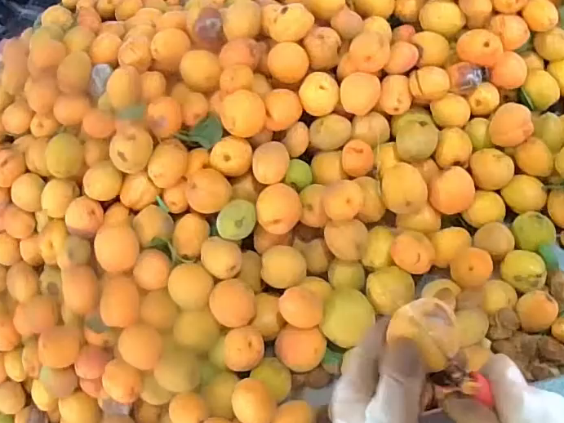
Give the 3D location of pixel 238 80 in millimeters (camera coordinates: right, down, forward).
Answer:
(-48, -126, 480)

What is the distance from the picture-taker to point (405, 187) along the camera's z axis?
0.467 m

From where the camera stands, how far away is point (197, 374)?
480 mm

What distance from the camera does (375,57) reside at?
48.2 cm

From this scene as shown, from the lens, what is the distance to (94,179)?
506mm

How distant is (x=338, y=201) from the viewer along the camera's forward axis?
467mm

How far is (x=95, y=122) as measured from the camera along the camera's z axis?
1.664ft

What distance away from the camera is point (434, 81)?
0.489m

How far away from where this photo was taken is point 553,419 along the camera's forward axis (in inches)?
9.74

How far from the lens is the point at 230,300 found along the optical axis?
474 mm
